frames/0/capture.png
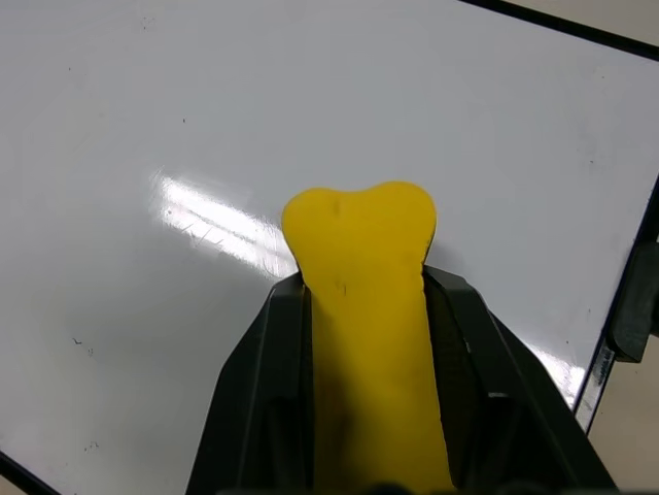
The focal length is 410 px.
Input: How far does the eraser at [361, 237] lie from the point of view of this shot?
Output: It's about 9.3 cm away.
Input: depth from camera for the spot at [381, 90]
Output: About 13.3 cm.
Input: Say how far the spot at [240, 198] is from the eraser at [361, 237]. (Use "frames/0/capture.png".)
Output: About 5.1 cm.
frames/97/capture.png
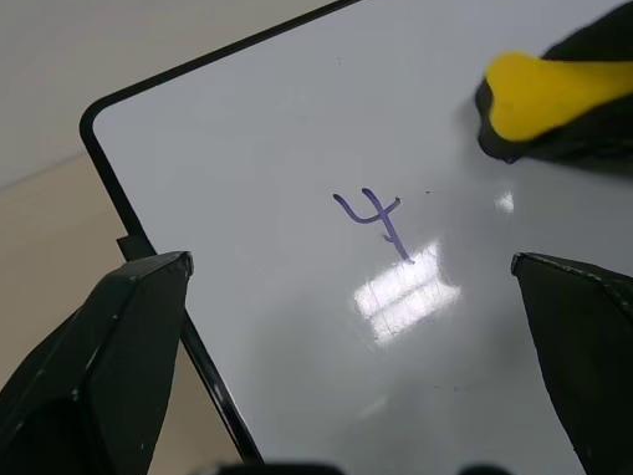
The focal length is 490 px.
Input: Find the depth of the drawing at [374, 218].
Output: 16.6 cm from the camera.
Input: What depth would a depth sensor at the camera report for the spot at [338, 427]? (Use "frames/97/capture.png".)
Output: Its depth is about 13.9 cm.
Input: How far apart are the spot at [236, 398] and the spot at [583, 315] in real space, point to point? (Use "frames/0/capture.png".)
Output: 9.4 cm
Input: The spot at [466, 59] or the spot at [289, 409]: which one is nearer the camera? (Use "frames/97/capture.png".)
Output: The spot at [289, 409] is the nearer one.
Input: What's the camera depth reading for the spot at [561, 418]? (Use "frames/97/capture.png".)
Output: The spot at [561, 418] sits about 8.7 cm away.
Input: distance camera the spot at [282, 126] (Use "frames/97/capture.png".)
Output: It's about 17.8 cm away.
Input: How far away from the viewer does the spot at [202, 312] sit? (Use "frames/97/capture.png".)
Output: The camera is 15.0 cm from the spot at [202, 312].
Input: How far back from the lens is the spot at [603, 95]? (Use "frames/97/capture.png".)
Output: 16.2 cm or so.
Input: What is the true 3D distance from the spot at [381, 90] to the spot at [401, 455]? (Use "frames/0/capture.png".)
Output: I get 10.7 cm.
